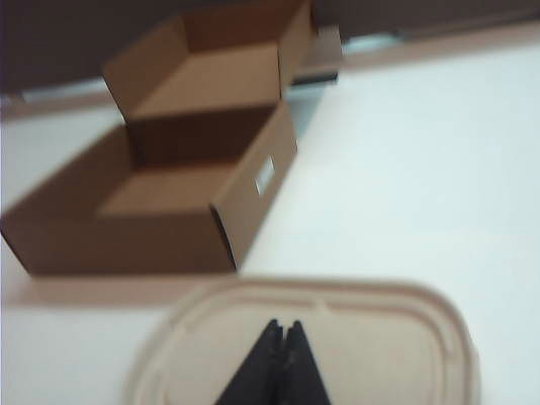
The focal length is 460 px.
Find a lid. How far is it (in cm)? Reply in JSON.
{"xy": [223, 56], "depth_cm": 63.5}
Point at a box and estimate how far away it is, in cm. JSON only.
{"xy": [172, 194], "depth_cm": 48.0}
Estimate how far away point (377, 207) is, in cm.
39.2
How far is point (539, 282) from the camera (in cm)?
29.0
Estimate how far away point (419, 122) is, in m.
0.509
